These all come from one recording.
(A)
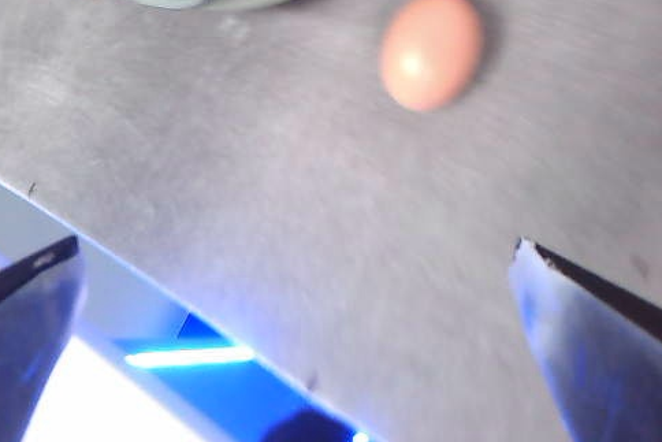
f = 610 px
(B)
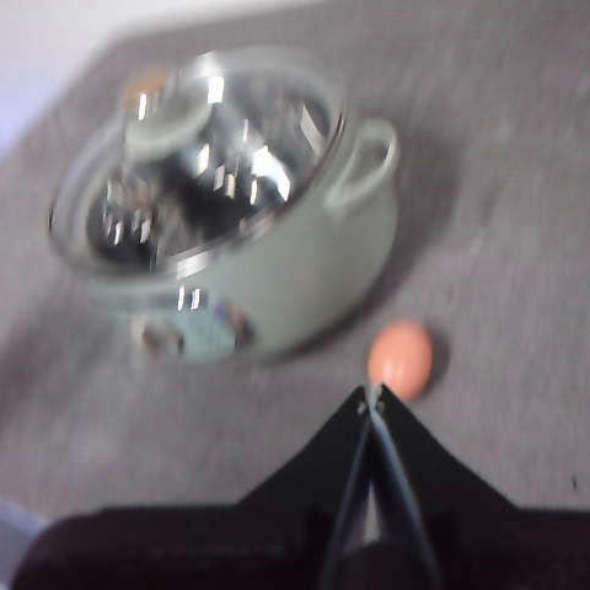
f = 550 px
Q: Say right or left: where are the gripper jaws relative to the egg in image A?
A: left
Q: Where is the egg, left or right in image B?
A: right
